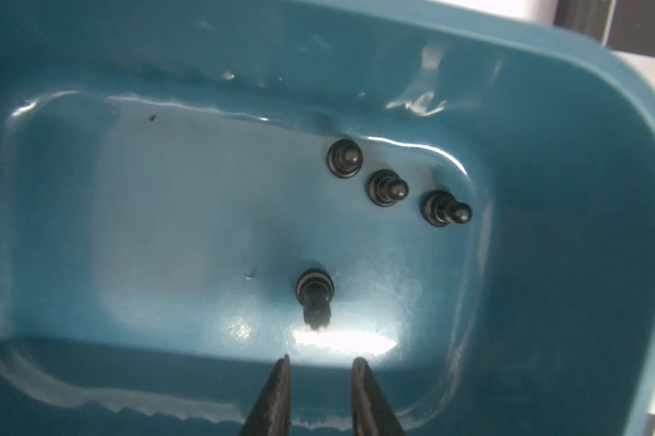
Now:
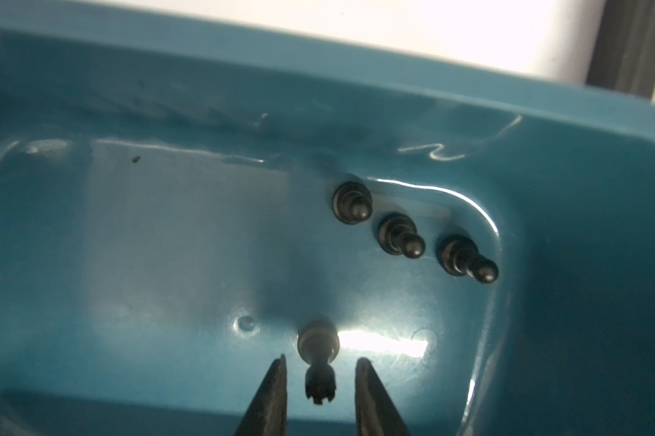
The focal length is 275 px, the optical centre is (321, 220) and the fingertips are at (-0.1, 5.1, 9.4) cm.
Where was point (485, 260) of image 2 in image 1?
[460, 203]
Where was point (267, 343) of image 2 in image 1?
[268, 291]
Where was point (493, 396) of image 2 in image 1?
[473, 340]
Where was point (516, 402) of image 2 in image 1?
[492, 339]
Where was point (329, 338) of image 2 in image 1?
[324, 282]
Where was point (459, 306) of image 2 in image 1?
[441, 256]
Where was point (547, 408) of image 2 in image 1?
[518, 338]
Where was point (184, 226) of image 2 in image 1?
[195, 180]
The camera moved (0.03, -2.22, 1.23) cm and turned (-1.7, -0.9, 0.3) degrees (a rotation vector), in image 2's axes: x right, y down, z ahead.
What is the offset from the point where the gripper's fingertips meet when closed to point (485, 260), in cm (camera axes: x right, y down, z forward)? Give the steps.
In image 1: (460, 203)
Lens distortion: small
Without the rotation = (460, 203) rotated by (1.7, 0.9, -0.3) degrees = (466, 194)
Parallax in y = 194 - 260 = -66 px
Pixels from centre = 194 - 220 = -26 px
Depth = (focal length · move down - pixels from centre · move ahead) / parallax = (275 · (-2.22) - (-26) · 1.23) / (-66) = (-610.5 - (-31.98)) / (-66) = -578.52 / (-66) = 8.8 cm
Right of the camera = (x - centre x) · depth / focal length = (485 - 321) · 8.8 / 275 = 5.2 cm
Down from the camera = (y - centre y) · depth / focal length = (260 - 220) · 8.8 / 275 = 1.3 cm
From the fingertips = (right, down, depth) - fingertips = (5.2, 1.3, 8.8) - (-0.1, 5.1, 9.4) = (5.3, -3.8, -0.6) cm
Between the fingers? no
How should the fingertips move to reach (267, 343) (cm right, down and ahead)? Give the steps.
In image 1: (268, 291)
Lens distortion: small
Without the rotation = (268, 291) rotated by (1.7, 0.9, -0.3) degrees = (273, 282)
Parallax in y = 282 - 343 = -61 px
Pixels from centre = 282 - 220 = 62 px
Depth = (focal length · move down - pixels from centre · move ahead) / parallax = (275 · (-2.22) - 62 · 1.23) / (-61) = (-610.5 - 76.26) / (-61) = -686.76 / (-61) = 11.3 cm
Right of the camera ≈ -2.2 cm
Down from the camera ≈ 4.7 cm
From the fingertips = (right, down, depth) - fingertips = (-2.2, 4.7, 11.3) - (-0.1, 5.1, 9.4) = (-2.1, -0.4, 1.9) cm
Between the fingers? no
